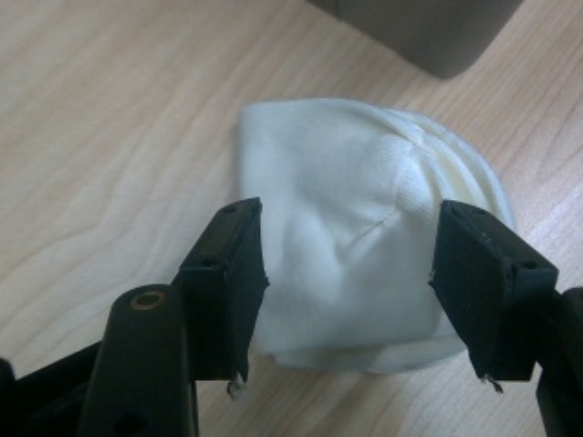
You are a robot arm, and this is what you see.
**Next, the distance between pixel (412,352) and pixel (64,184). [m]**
Roughly 0.14 metres.

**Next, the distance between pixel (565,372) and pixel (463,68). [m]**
Roughly 0.12 metres.

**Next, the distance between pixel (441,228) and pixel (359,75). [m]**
Roughly 0.08 metres.

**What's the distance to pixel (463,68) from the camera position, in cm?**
14 centimetres, roughly.

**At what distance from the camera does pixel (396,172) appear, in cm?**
Depth: 12 centimetres.

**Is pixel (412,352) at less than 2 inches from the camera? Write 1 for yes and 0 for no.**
0

